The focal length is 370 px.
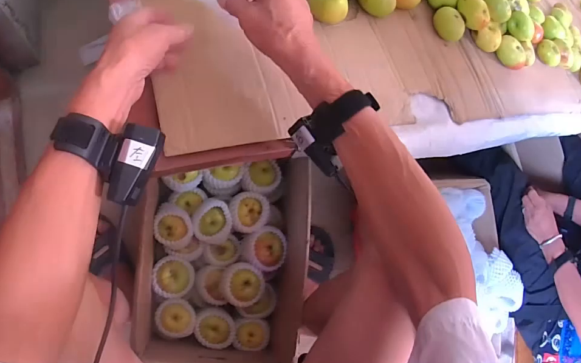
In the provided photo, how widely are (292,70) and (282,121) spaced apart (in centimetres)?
10.4

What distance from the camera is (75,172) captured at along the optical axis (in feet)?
0.85

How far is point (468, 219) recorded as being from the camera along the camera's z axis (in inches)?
29.10

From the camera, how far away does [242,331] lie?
679 mm

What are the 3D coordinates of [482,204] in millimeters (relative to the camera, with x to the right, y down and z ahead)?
(431, 33, 746)

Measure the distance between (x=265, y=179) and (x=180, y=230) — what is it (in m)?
0.18

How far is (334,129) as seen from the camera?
35.3 centimetres

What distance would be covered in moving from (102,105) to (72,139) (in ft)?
0.14

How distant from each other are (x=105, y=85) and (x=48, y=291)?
179 millimetres

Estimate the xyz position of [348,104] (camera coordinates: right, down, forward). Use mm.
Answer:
(57, -71, 342)

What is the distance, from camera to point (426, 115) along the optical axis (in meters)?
0.52

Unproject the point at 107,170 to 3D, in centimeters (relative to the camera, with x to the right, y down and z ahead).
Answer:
(-14.8, -1.1, 27.8)

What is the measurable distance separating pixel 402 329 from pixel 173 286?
45.0 centimetres

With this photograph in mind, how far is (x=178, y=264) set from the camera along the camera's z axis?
2.202ft

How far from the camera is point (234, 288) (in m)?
0.64

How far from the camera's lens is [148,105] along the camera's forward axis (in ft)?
1.35

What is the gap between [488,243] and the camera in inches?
29.31

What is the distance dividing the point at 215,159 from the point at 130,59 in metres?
0.17
